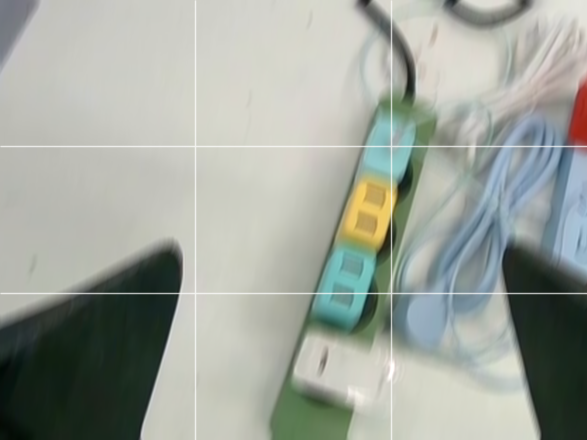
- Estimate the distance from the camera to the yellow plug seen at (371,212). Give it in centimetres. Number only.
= 33
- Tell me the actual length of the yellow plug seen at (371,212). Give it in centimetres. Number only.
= 4
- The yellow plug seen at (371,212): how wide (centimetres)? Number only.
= 3
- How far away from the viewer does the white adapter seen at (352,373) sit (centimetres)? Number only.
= 28
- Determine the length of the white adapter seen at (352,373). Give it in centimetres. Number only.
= 5
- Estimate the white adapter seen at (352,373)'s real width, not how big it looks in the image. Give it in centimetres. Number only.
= 3
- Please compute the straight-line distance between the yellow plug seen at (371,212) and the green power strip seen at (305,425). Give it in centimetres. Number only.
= 13
